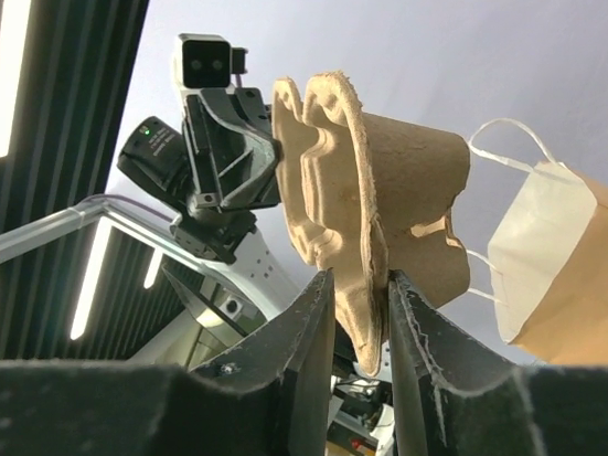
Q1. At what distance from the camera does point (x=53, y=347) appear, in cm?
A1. 360.4 cm

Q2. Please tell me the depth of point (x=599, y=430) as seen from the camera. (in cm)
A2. 2.9 cm

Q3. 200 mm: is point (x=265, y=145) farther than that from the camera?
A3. yes

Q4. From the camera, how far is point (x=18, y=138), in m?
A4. 2.323 m

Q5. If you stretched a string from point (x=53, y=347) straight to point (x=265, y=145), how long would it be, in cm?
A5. 380.2 cm

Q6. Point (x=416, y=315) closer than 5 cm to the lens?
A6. no

